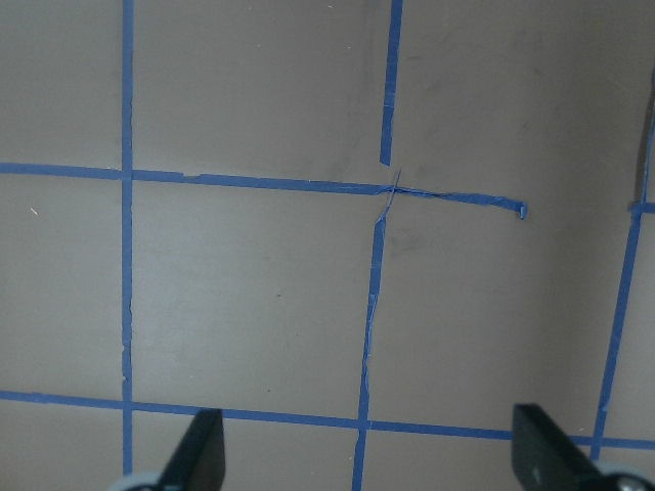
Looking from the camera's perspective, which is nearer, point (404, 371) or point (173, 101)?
point (173, 101)

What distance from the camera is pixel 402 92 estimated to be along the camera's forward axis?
432 millimetres

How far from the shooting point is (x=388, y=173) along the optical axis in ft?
1.46

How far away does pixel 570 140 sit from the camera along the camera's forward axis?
434 mm

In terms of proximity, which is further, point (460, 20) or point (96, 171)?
point (96, 171)

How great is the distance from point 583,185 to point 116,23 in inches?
17.93

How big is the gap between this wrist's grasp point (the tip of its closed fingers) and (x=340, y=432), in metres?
0.36

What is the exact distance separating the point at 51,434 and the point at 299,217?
13.99 inches

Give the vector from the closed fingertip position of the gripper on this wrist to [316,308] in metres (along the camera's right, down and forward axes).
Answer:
(-0.024, 0.003, 0.309)

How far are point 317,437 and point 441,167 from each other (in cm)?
30.0

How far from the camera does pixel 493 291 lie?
1.509ft

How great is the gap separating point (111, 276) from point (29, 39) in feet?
0.77

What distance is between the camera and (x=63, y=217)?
46.4 centimetres

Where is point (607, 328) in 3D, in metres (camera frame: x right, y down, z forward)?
(0.271, 0.080, 0.462)

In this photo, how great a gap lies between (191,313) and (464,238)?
10.91 inches

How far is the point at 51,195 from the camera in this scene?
46.1 cm

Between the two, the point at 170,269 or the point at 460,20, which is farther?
the point at 170,269

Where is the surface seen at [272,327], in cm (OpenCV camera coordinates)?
(-5.6, 8.1, 47.5)

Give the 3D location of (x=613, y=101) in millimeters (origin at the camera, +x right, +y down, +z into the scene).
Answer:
(256, -131, 426)

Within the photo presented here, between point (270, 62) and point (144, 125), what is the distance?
132 millimetres

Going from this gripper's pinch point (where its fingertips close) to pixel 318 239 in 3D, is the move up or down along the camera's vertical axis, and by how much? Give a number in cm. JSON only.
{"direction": "up", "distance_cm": 6.5}

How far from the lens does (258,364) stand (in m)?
0.48

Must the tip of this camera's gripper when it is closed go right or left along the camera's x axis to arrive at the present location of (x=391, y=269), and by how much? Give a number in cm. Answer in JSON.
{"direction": "right", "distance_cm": 4.8}

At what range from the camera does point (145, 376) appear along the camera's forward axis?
1.605 ft

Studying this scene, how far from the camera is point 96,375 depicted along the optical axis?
0.49 m
